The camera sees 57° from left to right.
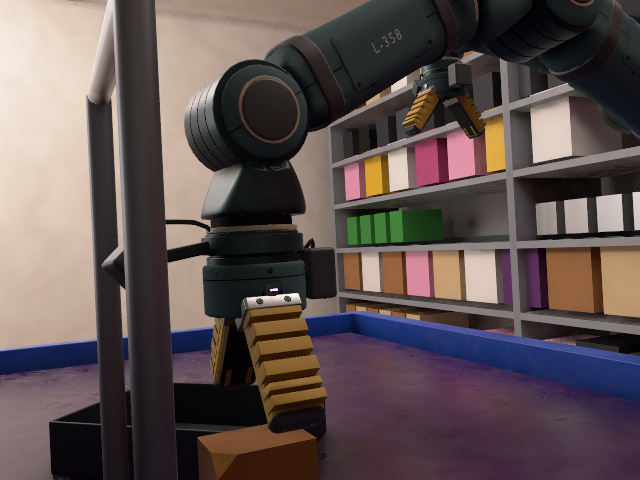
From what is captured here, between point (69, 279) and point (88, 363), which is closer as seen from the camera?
point (88, 363)

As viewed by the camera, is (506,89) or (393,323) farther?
(506,89)

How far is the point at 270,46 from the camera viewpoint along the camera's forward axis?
16.916ft

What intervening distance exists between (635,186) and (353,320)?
2413 millimetres

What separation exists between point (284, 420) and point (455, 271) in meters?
3.259

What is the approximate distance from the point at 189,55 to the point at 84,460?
15.536 ft

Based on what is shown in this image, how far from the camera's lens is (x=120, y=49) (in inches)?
9.65

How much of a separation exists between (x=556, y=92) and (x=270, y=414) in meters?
2.710

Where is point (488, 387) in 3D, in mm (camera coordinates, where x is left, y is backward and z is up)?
(-226, -782, -198)

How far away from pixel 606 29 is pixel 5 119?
456.9 centimetres

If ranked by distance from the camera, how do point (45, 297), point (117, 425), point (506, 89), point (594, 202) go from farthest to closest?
point (45, 297) → point (506, 89) → point (594, 202) → point (117, 425)

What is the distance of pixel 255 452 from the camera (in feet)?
1.244

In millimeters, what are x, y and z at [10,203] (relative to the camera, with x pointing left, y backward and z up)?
(2263, -4265, 267)

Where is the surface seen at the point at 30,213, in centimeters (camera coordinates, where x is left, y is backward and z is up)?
(214.3, -431.8, 19.6)

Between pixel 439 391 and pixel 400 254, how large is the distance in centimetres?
327.4

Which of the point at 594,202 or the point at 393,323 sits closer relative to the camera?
the point at 393,323

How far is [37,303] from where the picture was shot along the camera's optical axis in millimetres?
4319

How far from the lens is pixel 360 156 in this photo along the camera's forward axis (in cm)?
437.5

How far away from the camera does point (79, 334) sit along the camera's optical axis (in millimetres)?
4433

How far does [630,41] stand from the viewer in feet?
1.871

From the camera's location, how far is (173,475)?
0.248 meters

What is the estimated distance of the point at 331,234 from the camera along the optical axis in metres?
5.350

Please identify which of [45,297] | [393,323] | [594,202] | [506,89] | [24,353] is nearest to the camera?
[24,353]
